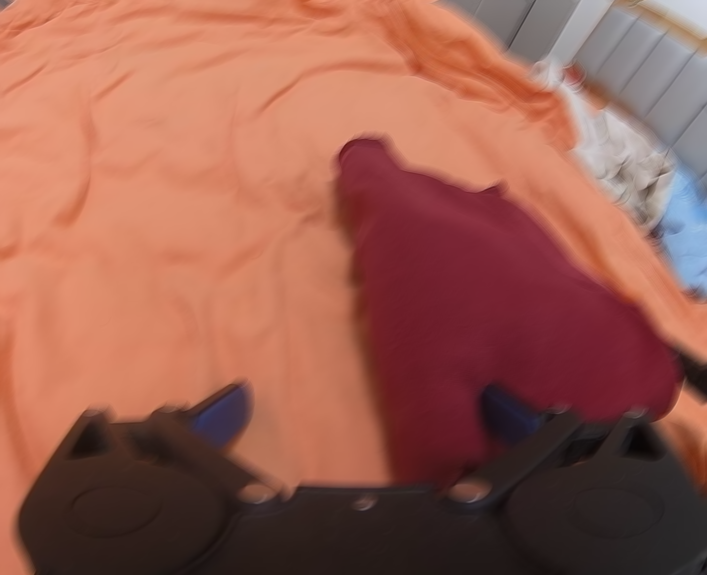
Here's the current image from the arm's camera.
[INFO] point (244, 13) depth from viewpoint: 567 mm
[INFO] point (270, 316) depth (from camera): 210 mm
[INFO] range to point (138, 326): 170 mm
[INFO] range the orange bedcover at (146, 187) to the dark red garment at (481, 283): 274 mm
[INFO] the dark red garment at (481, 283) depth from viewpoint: 180 mm
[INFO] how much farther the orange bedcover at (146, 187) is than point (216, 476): 202 mm
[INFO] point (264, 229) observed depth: 268 mm
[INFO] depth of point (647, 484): 46 mm
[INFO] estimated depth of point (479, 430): 133 mm
